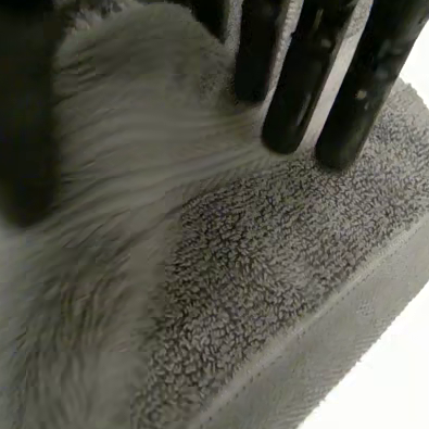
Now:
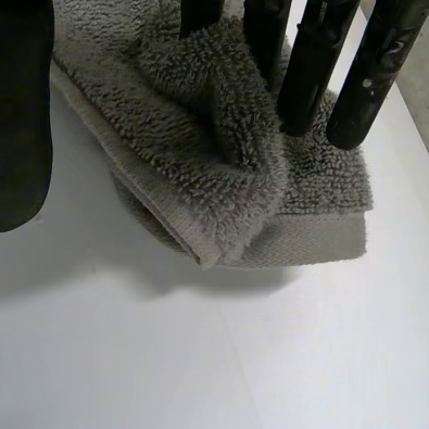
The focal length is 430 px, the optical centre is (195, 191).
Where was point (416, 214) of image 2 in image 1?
out of view
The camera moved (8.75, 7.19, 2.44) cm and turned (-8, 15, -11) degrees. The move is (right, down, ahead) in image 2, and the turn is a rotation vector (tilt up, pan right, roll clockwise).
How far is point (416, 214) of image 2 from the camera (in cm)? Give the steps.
In image 1: out of view, so can't triangulate
Depth by eye ≈ 48.5 cm
